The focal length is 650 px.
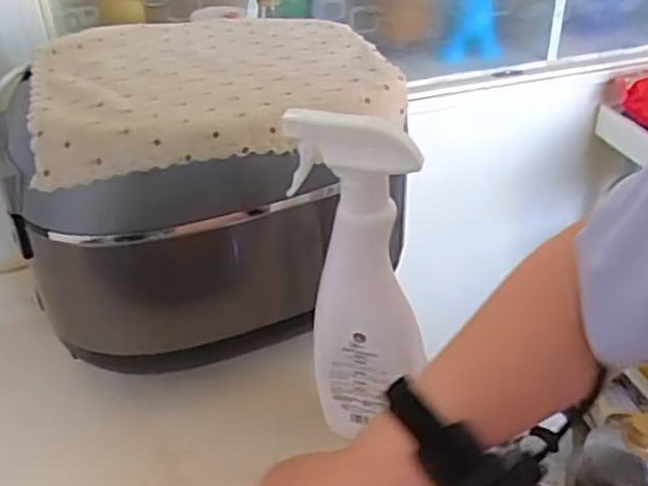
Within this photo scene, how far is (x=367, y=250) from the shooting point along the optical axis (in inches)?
17.61

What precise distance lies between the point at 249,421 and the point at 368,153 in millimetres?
269

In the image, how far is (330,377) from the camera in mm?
523

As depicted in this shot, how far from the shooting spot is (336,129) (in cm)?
40.6

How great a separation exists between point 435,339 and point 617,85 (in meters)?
0.578

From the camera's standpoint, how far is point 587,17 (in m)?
1.102

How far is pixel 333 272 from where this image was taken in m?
0.468

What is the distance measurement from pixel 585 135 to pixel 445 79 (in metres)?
0.311

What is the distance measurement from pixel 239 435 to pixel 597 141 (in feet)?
3.091

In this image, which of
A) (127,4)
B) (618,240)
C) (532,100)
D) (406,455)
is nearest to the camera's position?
(618,240)

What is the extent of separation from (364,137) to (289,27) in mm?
271

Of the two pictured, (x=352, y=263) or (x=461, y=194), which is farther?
(x=461, y=194)

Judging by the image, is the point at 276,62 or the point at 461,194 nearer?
the point at 276,62

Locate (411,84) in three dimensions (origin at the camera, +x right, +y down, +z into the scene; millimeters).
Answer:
(143, -260, 1051)

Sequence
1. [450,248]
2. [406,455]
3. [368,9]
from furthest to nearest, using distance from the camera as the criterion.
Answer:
[450,248]
[368,9]
[406,455]

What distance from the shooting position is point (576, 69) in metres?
1.121

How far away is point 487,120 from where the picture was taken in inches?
43.75

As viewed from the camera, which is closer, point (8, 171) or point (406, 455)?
point (406, 455)

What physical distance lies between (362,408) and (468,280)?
0.808m

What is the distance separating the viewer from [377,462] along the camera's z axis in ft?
1.250

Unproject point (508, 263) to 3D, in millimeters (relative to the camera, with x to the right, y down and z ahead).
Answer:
(362, 37, 1295)

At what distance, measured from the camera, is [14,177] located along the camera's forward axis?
0.470m

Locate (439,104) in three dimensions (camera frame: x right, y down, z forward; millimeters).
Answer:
(191, -228, 1065)
